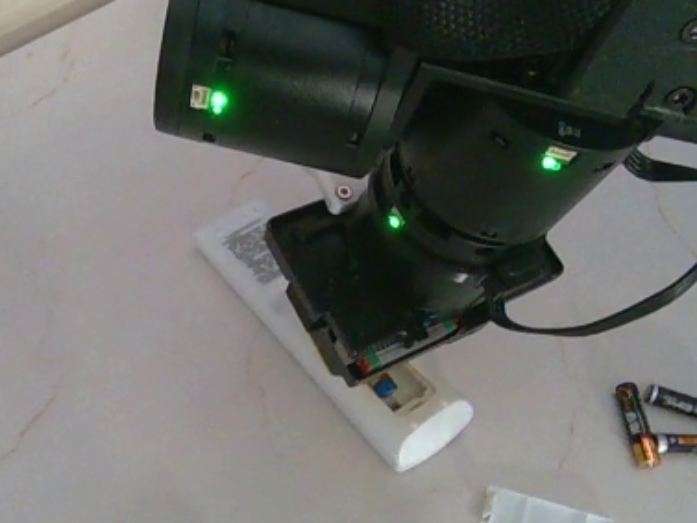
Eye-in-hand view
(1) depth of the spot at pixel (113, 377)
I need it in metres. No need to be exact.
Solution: Roughly 0.37 m from the viewpoint.
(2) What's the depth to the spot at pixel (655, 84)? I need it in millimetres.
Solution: 165 mm.
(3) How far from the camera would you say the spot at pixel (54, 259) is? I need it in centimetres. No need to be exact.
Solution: About 41 cm from the camera.
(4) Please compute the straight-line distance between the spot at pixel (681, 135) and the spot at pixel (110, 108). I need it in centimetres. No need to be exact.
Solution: Approximately 41 cm.
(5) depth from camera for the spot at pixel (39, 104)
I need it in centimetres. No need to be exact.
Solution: Close to 50 cm.
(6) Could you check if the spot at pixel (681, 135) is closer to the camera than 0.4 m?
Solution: Yes
